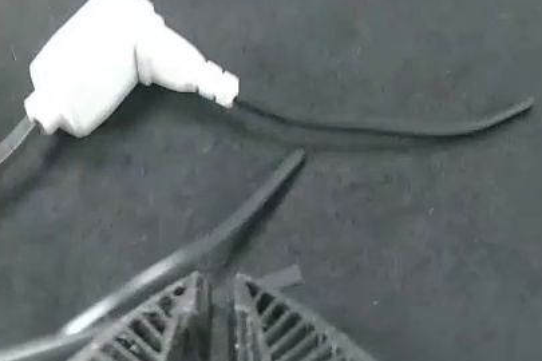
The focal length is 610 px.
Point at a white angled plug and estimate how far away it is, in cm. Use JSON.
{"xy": [103, 59], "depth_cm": 20.5}
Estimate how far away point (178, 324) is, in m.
0.11
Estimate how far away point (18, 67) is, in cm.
22.2
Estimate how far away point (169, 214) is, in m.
0.20
